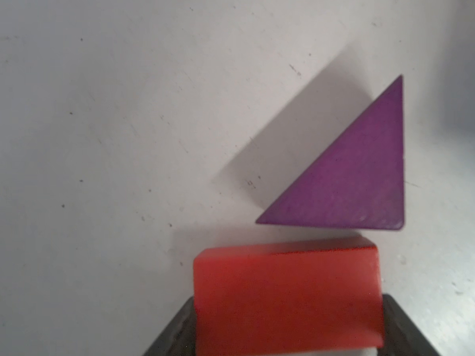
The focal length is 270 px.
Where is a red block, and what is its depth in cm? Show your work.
Pixel: (289, 297)
Edges: (194, 304), (380, 291)
Size in pixels = sqrt((380 - 194)**2 + (304 - 291)**2) = 186 px
True size ~ 5.9 cm
Depth = focal length * true size / size in pixels = 270 * 5.9 / 186 = 8.6 cm
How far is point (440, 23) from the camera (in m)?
0.100
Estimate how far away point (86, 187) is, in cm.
10.5
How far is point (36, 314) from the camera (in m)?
0.102
